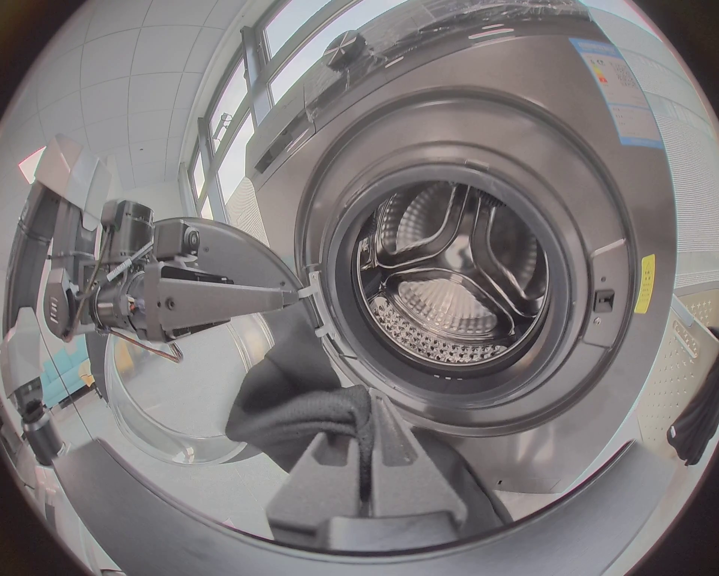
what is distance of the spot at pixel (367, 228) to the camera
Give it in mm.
Estimated at 297 millimeters.
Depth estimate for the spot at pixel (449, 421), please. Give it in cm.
26.2 centimeters from the camera.
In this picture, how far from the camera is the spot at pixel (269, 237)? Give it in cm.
That's 36.5 centimeters.
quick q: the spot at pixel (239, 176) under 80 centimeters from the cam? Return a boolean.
False
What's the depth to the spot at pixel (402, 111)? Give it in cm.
Around 15.5 centimeters.
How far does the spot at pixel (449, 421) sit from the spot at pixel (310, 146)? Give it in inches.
Somewhere around 18.4 inches.
